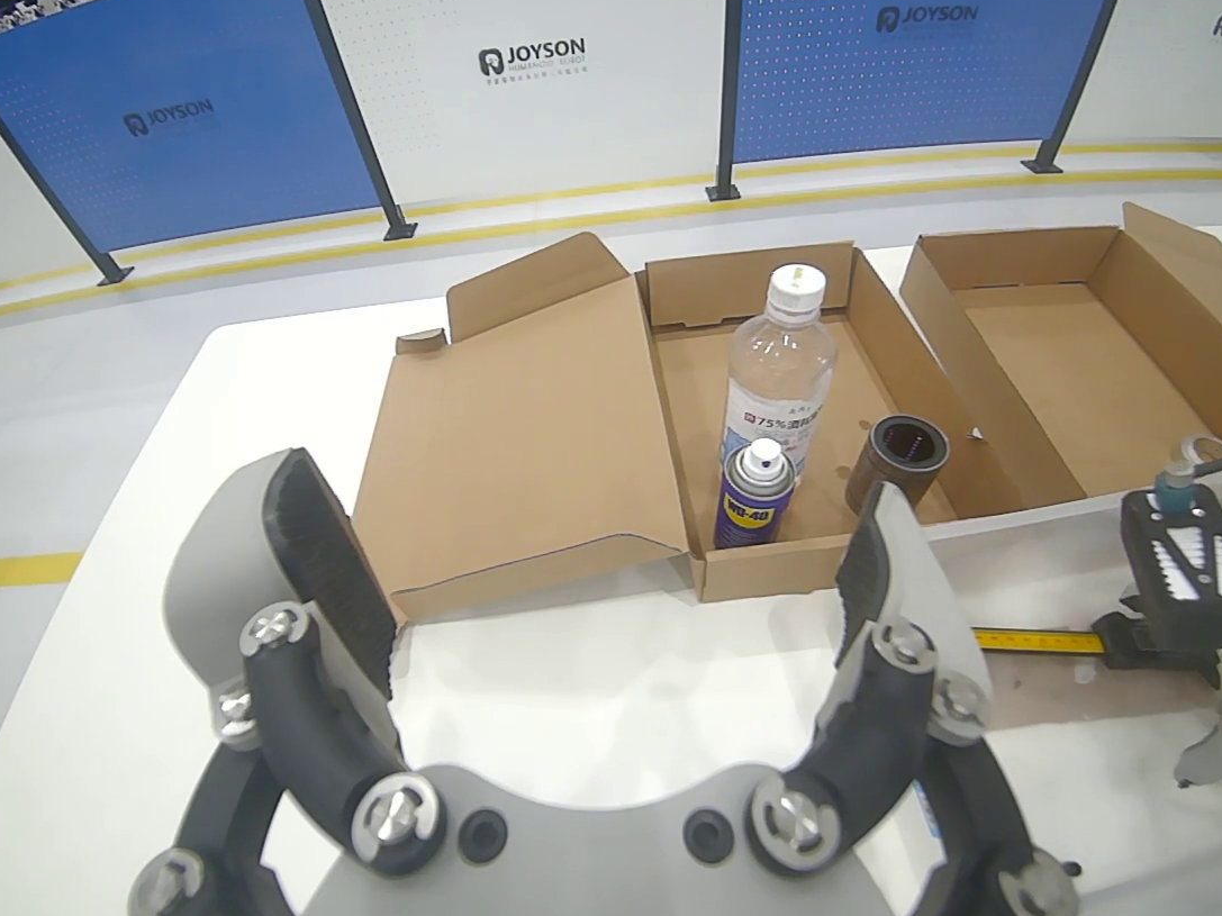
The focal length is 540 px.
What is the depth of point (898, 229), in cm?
207.6
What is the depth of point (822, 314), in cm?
54.8
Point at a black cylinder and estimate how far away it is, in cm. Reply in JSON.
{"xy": [899, 465], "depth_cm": 34.8}
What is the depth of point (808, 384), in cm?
32.6
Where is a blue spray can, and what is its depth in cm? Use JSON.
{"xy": [751, 500], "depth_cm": 32.3}
